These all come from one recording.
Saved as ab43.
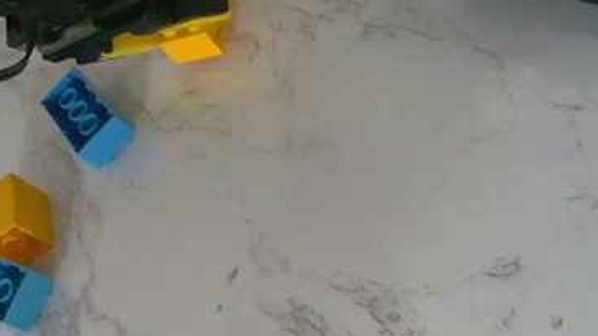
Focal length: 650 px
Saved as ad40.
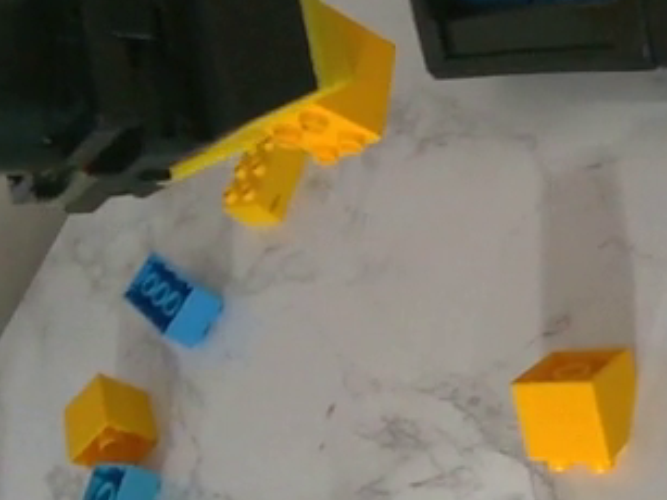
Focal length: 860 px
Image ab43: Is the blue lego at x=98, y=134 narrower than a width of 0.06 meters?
Yes.
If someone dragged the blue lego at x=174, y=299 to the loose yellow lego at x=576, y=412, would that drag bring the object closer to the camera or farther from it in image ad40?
Closer.
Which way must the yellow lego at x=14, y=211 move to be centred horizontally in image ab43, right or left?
Right.
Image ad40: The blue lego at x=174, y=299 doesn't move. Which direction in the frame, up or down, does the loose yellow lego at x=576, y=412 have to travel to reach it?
Up.
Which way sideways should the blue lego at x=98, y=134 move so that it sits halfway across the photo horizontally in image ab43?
Right.
